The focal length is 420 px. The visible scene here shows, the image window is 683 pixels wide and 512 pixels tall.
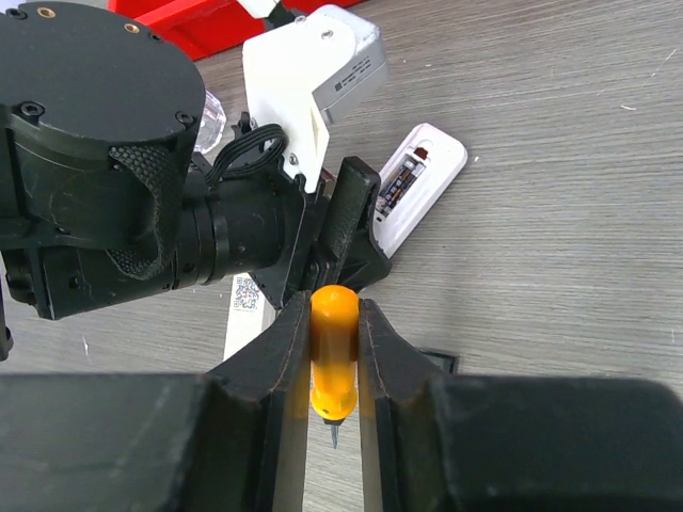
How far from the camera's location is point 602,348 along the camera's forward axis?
9.71 inches

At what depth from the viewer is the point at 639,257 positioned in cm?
24.6

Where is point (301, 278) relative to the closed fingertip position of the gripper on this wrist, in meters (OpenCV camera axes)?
(-0.020, -0.005, 0.081)

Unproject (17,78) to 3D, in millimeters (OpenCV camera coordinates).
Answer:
(-86, -47, 110)

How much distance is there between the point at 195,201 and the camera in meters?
0.187

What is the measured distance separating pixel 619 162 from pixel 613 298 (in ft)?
0.279

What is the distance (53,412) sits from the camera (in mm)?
32

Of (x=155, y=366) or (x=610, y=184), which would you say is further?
(x=155, y=366)

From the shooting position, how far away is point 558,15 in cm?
29.0

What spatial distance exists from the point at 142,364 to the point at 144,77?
14.10 inches

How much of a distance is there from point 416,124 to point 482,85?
54 mm

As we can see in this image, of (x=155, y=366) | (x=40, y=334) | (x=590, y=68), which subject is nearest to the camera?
(x=590, y=68)

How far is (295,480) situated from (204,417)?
0.171ft

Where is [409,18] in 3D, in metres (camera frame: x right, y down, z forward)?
(0.055, -0.196, 0.343)

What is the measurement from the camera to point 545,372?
10.14 inches

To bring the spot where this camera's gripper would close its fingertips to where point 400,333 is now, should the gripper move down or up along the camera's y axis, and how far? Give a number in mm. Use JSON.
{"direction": "down", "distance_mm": 38}

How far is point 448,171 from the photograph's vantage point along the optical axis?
0.944 ft

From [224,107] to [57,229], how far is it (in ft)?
1.041

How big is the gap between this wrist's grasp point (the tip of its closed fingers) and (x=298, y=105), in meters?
0.089

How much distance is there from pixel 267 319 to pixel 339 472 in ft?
0.420

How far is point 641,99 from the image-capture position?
259 millimetres

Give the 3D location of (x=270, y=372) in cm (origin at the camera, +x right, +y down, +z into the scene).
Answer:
(-1.4, 2.3, 8.1)

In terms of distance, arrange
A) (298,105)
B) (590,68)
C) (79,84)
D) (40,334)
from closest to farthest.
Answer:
(79,84)
(298,105)
(590,68)
(40,334)

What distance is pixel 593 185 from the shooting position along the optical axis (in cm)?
26.3

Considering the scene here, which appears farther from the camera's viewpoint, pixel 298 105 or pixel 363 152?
pixel 363 152

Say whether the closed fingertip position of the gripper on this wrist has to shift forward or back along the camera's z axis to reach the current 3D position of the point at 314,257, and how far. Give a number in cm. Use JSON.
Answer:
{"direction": "forward", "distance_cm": 7.7}

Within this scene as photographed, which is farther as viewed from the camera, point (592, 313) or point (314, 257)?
point (592, 313)
